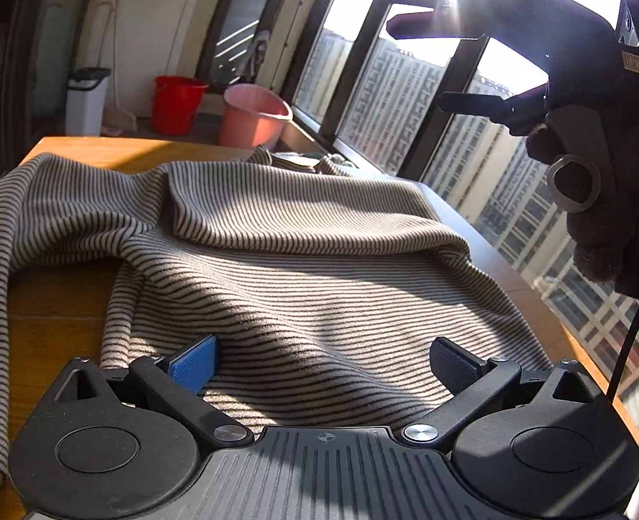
[request] Of the surface at (511, 226) and the surface at (174, 247), is the latter farther from the camera? True or false?
[reply] false
[request] I'd like the distance from the camera to the surface at (373, 315). Give it in cm.
[reply] about 21.0 centimeters
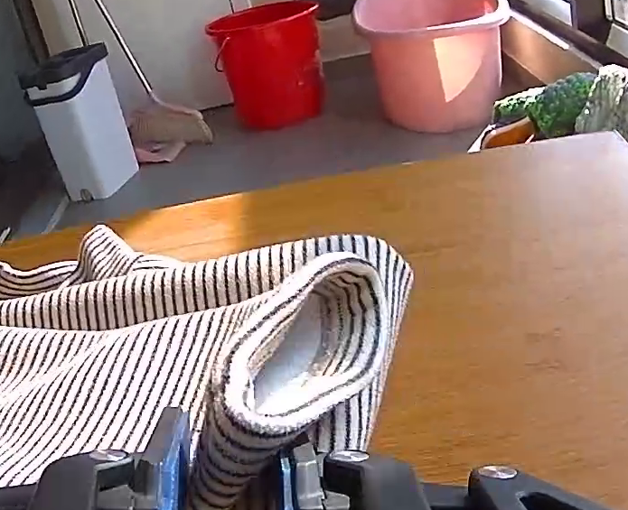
[request] Of the surface at (575, 53) and the surface at (134, 134), is the latter farther from the camera? True or false?
[reply] true
[request] I'd like the distance from the camera to the surface at (286, 65). Give it in cm.
[reply] about 184.4 centimeters
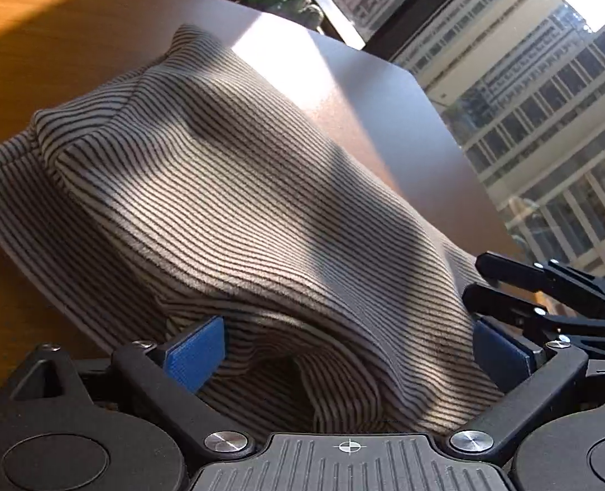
[request] Of the surface at (124, 322) and the surface at (236, 39), is the latter farther from the camera? True or false?
[reply] true
[request] I'd like the distance from the camera to the surface at (538, 22). Give it in cm.
[reply] about 88.6 centimeters
